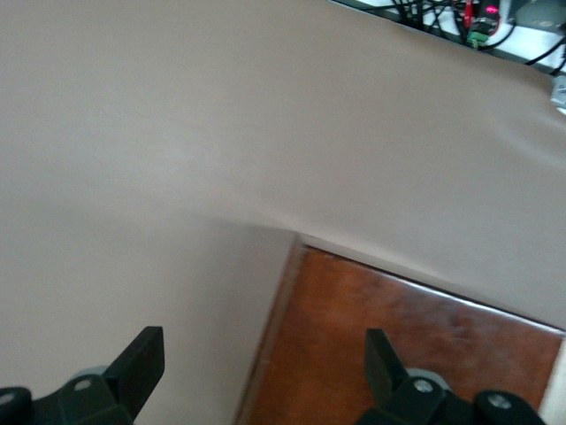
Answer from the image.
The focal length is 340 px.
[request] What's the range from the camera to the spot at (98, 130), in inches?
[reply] 20.7
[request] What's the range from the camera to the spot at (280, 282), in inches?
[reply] 20.8
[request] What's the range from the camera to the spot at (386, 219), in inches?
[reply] 20.8
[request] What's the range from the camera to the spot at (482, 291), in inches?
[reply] 20.8
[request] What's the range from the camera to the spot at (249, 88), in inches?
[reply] 20.7
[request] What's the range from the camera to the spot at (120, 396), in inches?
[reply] 4.4
